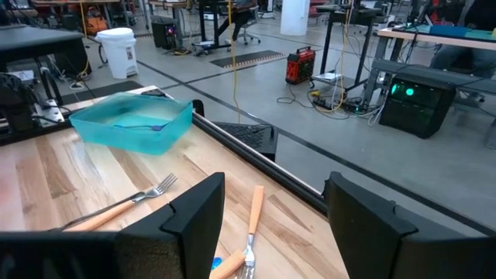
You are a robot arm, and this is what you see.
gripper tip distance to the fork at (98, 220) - 0.426 metres
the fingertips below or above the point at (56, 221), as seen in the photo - above
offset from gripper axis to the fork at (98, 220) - left: 0.268 metres, down: 0.218 metres
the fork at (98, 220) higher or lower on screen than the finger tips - lower
